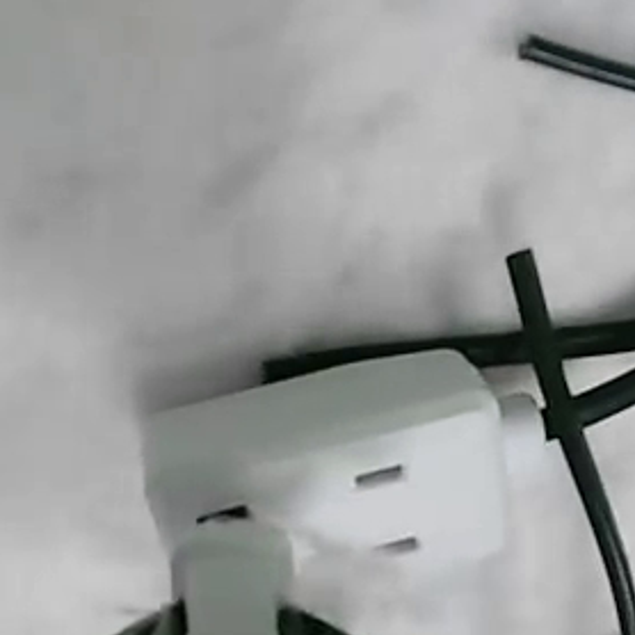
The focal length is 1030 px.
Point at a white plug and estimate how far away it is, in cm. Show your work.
Pixel: (378, 455)
Endpoints: (329, 370), (358, 550)
Size in pixels = √((358 - 329)² + (550 - 370)²) = 182 px
True size ≈ 2.6 cm
Distance = focal length · true size / size in pixels = 1030 · 2.6 / 182 = 14.7 cm
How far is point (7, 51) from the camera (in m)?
0.135
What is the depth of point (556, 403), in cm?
15.1
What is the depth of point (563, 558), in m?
0.172
